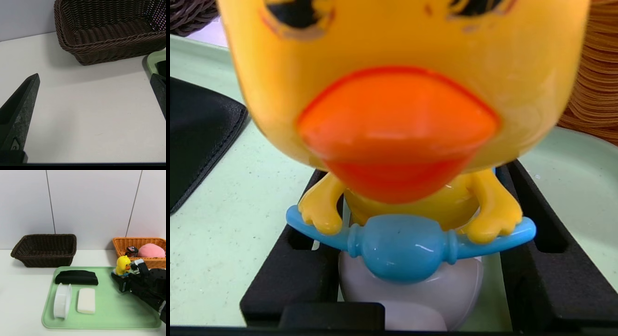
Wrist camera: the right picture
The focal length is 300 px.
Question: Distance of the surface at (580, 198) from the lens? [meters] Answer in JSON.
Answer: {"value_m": 0.119}

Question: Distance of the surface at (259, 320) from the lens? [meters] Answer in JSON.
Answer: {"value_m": 0.076}

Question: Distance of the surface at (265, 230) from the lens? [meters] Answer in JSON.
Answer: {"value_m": 0.121}

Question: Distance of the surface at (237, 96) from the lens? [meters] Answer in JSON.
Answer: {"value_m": 0.174}

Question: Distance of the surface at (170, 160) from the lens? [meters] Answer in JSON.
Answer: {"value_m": 0.137}

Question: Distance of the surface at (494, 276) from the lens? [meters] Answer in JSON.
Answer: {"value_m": 0.105}

